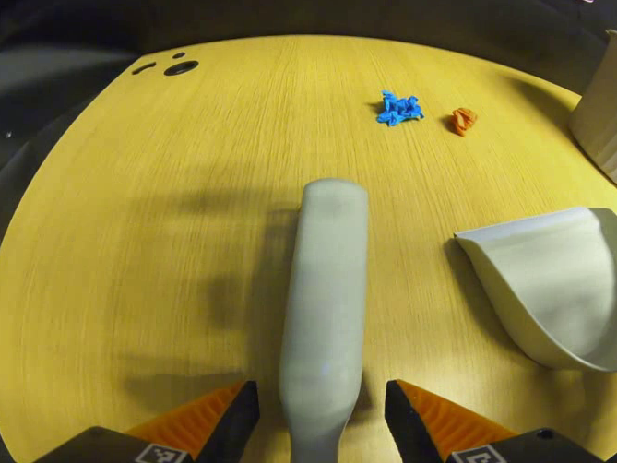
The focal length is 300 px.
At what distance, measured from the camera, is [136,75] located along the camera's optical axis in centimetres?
35.7

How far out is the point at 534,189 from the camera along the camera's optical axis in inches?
9.12

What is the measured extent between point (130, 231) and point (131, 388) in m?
0.14

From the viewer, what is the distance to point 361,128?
0.861 ft

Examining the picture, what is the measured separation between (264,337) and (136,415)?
0.373 feet

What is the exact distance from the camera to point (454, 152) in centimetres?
25.0

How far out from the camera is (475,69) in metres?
0.36

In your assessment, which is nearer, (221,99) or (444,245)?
(444,245)

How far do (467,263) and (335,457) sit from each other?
16.9 cm

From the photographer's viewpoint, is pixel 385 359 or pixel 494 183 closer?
pixel 385 359

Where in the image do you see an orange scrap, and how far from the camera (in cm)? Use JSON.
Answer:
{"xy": [463, 118], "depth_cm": 26.0}

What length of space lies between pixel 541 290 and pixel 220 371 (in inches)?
9.56

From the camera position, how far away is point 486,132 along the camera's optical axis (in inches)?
10.70

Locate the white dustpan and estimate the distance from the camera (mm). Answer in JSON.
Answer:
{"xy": [568, 285], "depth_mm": 174}

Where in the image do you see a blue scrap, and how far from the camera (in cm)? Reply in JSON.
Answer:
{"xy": [397, 108], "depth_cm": 26.4}

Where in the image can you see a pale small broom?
[323, 303]

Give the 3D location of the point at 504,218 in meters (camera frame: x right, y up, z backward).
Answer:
(0.166, 0.017, -0.212)

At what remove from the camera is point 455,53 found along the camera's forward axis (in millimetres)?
390

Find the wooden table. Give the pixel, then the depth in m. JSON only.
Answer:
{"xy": [116, 268], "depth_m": 0.189}

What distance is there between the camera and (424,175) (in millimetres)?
233

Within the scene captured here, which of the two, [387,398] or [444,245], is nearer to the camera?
[387,398]

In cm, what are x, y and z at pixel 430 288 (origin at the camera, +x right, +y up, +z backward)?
(8.2, -4.2, -18.3)
